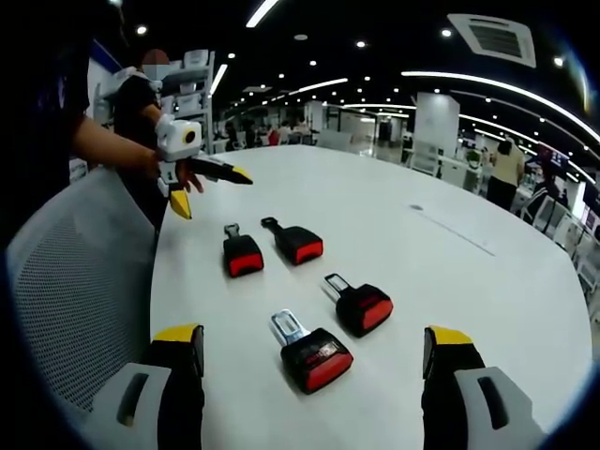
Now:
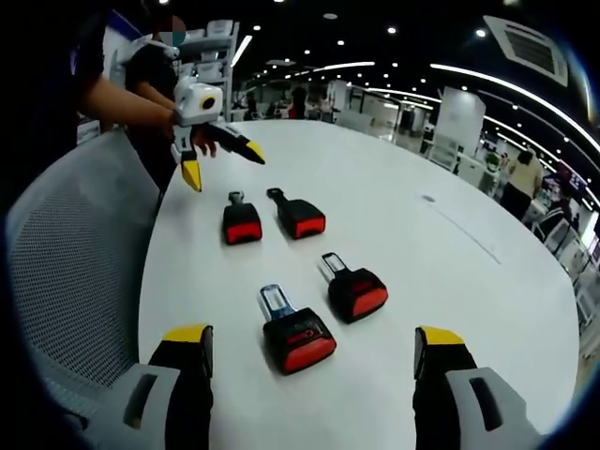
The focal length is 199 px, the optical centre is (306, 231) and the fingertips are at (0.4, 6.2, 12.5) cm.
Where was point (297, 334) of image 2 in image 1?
[314, 354]
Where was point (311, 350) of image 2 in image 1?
[330, 366]
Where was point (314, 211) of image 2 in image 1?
[311, 236]
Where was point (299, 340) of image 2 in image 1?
[317, 359]
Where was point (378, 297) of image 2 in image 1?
[384, 309]
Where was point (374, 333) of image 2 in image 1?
[385, 343]
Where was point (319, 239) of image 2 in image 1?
[318, 262]
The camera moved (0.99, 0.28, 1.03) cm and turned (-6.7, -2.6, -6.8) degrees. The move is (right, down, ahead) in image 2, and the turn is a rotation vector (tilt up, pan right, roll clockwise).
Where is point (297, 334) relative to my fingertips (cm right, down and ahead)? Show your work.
Same point in image 1: (314, 354)
Lens distortion: large, but it mostly cancels out here
Without the rotation = (314, 354) rotated by (6.7, 2.6, 6.8) degrees = (310, 325)
Shift in x = 310 - 297 = 13 px
Pixels from centre = 310 - 306 = 4 px
Depth = (focal length * move right - pixels from centre * move ahead) / shift = (199 * 0.99 - 4 * 1.03) / 13 = (197.01 - 4.12) / 13 = 192.89 / 13 = 14.8 cm
Right of the camera: about -0.8 cm
Down from the camera: about 8.4 cm
Offset = (right, down, depth) - fingertips = (-0.8, 8.4, 14.8) - (0.4, 6.2, 12.5) = (-1.2, 2.2, 2.3) cm
Between the fingers? no
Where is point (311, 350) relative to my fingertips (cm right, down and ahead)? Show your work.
Same point in image 1: (330, 366)
Lens distortion: too large to triangulate
Depth: about 13.3 cm
Right of the camera: about 0.4 cm
Down from the camera: about 9.0 cm
Offset = (right, down, depth) - fingertips = (0.4, 9.0, 13.3) - (0.4, 6.2, 12.5) = (0.0, 2.8, 0.8) cm
Between the fingers? no
